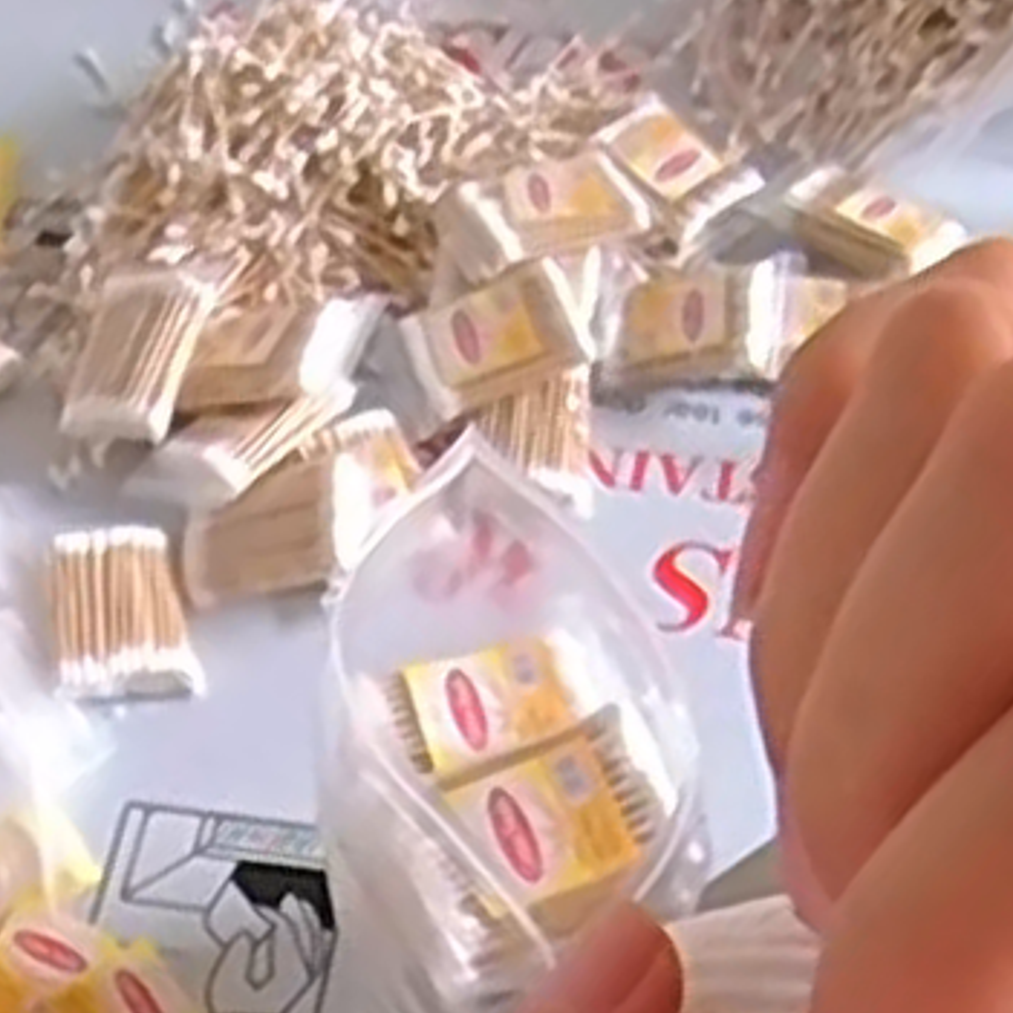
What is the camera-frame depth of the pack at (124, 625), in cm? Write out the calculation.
Edge pixels: (128, 524), (128, 702)
True span across the view ≈ 7.1 cm
Apparent span = 702 − 524 = 178 px
Focal length ≈ 1880 px
Distance = focal length × true span / apparent span = 1880 × 7.1 / 178 = 75.0 cm
